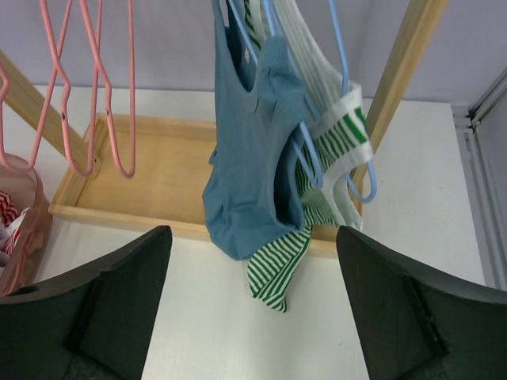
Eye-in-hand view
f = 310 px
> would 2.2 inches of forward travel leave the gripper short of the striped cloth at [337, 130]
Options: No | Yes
Yes
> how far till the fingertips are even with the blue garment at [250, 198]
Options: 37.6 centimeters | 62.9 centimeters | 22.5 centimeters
22.5 centimeters
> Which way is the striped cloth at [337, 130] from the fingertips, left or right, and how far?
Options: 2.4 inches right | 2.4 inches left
2.4 inches right
